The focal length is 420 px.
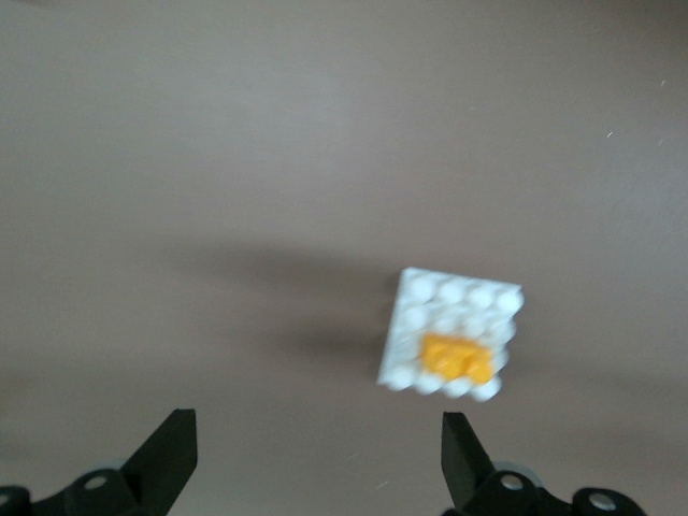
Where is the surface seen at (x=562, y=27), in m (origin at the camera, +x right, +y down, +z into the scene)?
(0.212, -0.231, 0.406)

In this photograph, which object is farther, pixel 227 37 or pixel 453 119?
pixel 453 119

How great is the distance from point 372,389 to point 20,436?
1.201 feet

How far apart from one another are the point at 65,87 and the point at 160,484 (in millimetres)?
383

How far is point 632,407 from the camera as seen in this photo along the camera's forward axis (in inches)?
19.95

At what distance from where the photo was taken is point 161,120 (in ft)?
1.25

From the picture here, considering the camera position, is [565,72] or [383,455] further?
[383,455]

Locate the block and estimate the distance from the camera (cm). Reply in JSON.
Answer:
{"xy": [460, 358], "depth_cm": 42.0}

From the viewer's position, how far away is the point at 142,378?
1.400ft

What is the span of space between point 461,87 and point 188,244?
30.8cm

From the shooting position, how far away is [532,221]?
1.455ft

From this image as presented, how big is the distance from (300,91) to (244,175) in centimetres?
9.5

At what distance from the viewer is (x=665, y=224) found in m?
0.46

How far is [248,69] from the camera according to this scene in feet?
1.25

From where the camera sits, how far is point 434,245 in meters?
0.44

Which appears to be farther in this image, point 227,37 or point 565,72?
point 565,72

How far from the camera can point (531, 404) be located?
1.604 ft

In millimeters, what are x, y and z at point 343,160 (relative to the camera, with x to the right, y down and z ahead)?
(-4, -100, 408)
